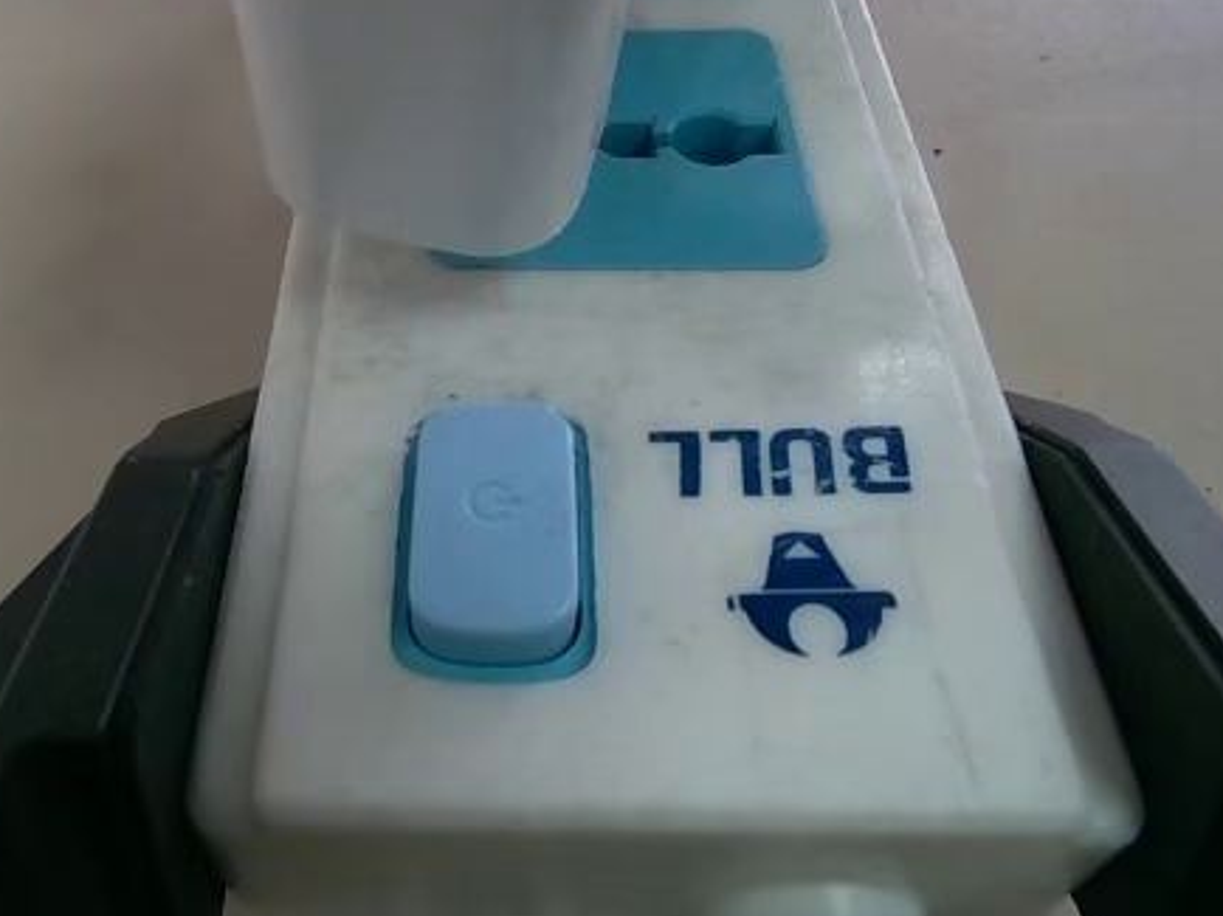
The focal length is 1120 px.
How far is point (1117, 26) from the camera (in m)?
0.166
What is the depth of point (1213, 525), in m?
0.071
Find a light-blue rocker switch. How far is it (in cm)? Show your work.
Pixel: (491, 542)
Endpoints: (494, 404), (494, 680)
Size in the image = 680 - 404 = 276 px
Physical size ≈ 1.9 cm
Distance = focal length * physical size / size in the image = 1120 * 1.9 / 276 = 7.7 cm
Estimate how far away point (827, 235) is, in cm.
9.2
